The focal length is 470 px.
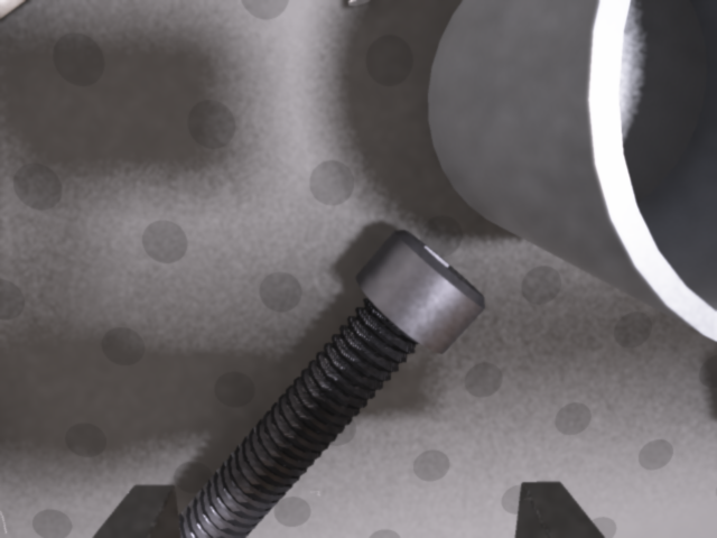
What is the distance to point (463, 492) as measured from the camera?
163 mm

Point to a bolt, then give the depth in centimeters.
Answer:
(337,383), 12.2 centimeters

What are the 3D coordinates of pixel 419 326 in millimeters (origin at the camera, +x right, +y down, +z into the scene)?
(14, 14, 111)

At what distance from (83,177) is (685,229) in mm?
153

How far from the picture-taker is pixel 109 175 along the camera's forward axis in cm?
12.7

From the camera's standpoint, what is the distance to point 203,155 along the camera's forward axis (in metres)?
0.127

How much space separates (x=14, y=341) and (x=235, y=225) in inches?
2.92

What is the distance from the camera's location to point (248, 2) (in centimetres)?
11.8

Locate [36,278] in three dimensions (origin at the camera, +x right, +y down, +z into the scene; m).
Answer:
(-0.091, 0.003, 0.134)

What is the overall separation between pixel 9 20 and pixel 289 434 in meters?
0.125

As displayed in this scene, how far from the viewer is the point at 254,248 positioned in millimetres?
135

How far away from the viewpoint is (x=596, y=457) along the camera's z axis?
16.3 centimetres

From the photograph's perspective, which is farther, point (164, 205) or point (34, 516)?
point (34, 516)

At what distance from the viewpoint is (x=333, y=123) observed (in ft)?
0.418

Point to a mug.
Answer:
(562, 139)

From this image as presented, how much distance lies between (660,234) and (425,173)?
0.060 metres

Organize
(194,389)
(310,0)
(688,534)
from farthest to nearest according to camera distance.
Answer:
(688,534) → (194,389) → (310,0)

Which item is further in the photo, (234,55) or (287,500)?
(287,500)

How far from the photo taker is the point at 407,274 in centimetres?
11.1
